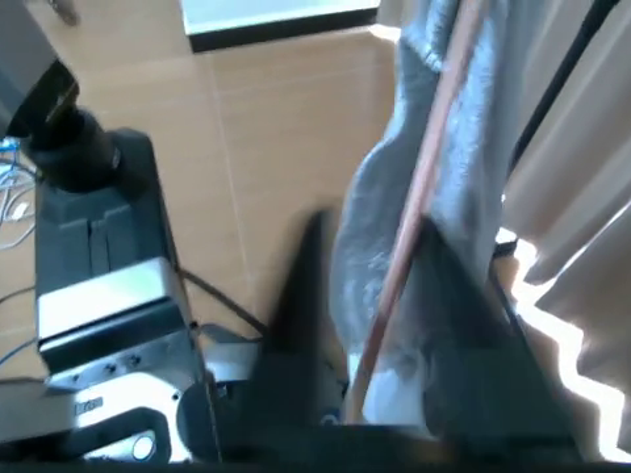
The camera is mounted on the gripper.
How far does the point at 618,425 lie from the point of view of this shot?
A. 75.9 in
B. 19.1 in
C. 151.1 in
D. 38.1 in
D
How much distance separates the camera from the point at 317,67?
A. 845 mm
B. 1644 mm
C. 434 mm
B
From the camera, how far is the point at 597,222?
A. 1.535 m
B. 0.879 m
B
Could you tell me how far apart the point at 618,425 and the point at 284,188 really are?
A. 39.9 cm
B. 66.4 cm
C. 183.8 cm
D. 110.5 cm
D
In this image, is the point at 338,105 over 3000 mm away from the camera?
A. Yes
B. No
B
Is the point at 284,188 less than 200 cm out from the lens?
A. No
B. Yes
B
